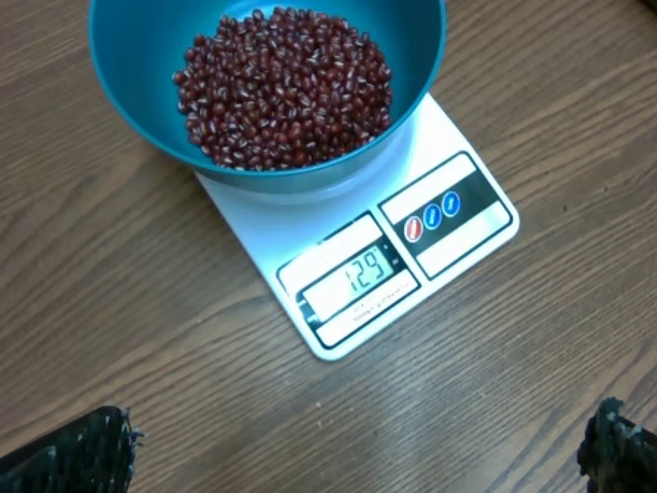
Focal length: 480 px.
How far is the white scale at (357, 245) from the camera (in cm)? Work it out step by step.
Real span ≈ 15.1 cm
Opposite edges: (262, 272), (463, 138)
Span in the image = √((463 − 262)² + (272 − 138)²) = 242 px
Depth = focal length × real span / span in the image = 480 × 15.1 / 242 = 30.0 cm
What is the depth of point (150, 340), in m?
0.285
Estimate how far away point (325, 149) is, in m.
0.261
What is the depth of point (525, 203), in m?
0.316
